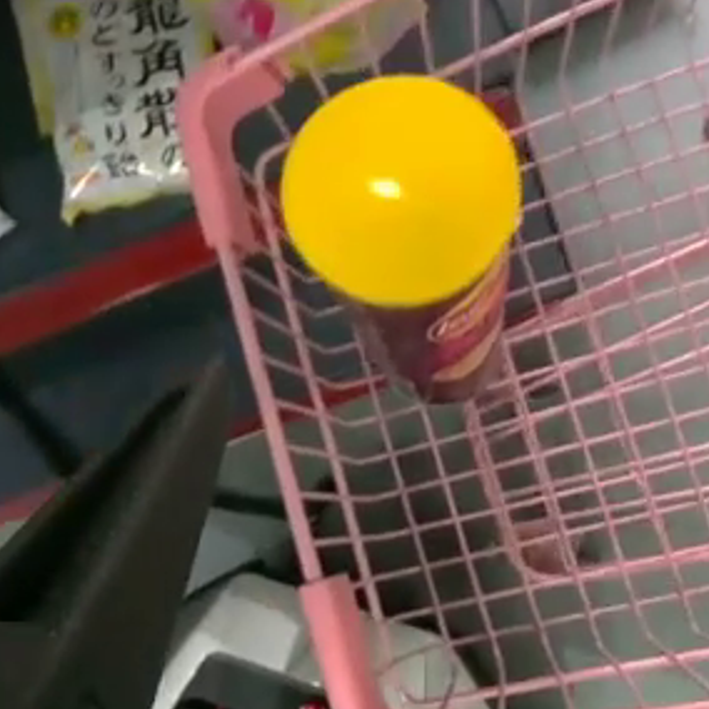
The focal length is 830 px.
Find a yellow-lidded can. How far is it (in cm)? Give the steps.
Position in the image: (403, 188)
Opposite edges: (287, 220), (504, 249)
Span in the image = sqrt((504 - 287)^2 + (249 - 220)^2) = 219 px
True span ≈ 6.3 cm
Distance = focal length * true span / span in the image = 830 * 6.3 / 219 = 23.9 cm
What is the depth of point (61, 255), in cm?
59.7
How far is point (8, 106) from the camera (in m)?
0.61
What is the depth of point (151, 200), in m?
0.58
